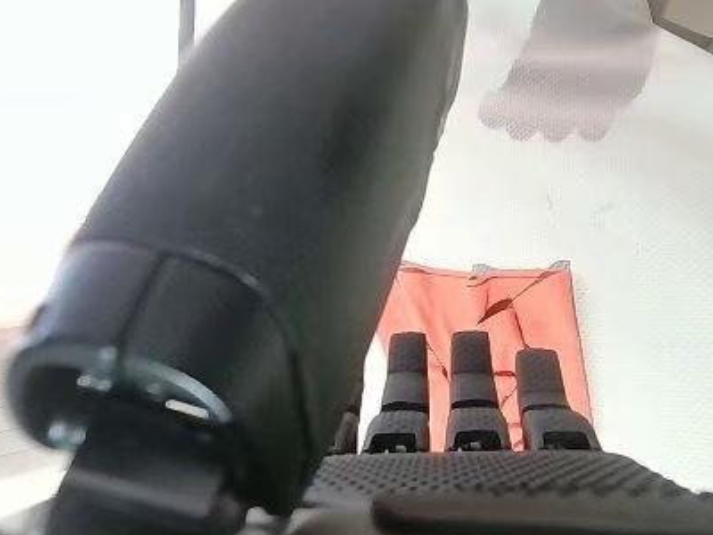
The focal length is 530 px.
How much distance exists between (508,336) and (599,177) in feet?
0.489

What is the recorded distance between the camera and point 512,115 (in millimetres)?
495

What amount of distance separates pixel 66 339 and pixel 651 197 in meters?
0.437

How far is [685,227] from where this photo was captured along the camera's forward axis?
0.379 m

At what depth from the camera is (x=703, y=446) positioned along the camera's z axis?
0.320 metres

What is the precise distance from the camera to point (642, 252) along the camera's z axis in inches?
15.09

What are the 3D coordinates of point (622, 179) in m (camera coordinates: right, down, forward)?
(0.209, -0.069, 0.419)

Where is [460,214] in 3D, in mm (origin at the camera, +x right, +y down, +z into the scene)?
(94, -47, 481)

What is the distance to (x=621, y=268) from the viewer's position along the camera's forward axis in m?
0.386

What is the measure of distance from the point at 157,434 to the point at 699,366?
377 mm

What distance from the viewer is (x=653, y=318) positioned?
36.1cm

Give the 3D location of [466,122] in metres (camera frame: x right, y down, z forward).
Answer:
(0.104, -0.137, 0.517)

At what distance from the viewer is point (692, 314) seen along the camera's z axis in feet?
1.143

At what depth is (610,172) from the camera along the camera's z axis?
1.400 feet

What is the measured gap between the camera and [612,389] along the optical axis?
14.27 inches

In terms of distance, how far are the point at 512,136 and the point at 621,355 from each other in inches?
8.65
